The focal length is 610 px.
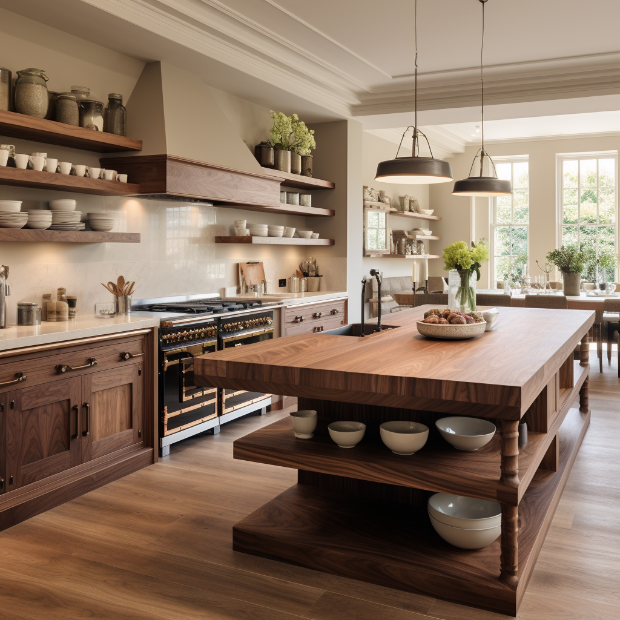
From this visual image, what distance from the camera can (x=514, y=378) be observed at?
214cm

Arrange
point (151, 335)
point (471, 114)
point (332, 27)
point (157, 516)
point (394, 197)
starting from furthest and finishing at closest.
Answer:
point (394, 197), point (471, 114), point (332, 27), point (151, 335), point (157, 516)

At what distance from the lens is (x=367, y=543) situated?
2559mm

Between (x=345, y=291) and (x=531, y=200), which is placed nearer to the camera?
(x=345, y=291)

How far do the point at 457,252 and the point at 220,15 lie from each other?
2.45 metres

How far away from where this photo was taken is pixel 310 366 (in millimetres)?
2367

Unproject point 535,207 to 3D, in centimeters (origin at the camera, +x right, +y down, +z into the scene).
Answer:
(369, -167, 995)

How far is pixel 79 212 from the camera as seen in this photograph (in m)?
3.80

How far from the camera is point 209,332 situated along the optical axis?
172 inches

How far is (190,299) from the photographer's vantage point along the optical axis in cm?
518

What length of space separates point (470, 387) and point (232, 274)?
12.9ft

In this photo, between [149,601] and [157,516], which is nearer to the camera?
[149,601]

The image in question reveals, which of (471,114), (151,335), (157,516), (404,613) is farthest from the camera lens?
(471,114)

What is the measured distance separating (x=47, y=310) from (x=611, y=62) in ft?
17.0

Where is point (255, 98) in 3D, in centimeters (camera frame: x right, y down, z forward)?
(-51, -201, 576)

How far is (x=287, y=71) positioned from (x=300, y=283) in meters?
2.17

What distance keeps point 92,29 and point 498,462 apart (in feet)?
11.7

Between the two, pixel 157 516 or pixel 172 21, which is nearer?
pixel 157 516

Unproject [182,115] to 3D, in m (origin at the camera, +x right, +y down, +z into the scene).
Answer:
(-0.96, -1.47, 4.59)

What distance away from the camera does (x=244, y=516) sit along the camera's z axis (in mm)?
3076

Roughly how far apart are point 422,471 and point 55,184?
8.80ft

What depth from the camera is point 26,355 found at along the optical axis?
3006mm

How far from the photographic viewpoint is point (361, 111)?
657 centimetres
